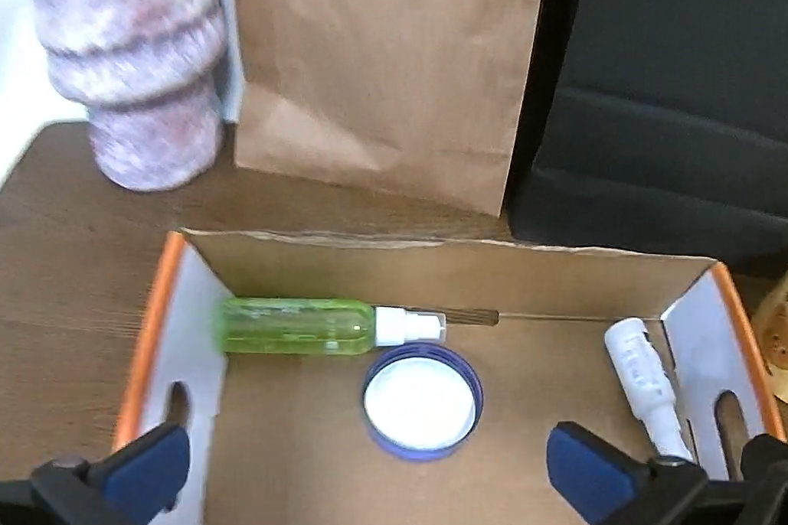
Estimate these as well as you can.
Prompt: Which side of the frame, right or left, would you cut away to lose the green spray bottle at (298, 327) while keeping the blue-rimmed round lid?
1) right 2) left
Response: 2

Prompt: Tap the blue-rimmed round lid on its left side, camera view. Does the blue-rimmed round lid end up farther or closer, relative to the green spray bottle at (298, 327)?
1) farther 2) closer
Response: 1

